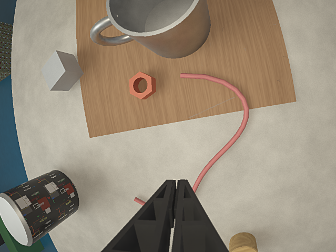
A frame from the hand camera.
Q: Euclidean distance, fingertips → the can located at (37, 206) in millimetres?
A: ~193 mm.
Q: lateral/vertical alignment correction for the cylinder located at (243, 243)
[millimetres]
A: Right: 67 mm, then down: 114 mm.
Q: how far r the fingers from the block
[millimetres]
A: ~191 mm.
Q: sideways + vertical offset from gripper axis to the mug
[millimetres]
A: Left: 33 mm, then up: 134 mm.
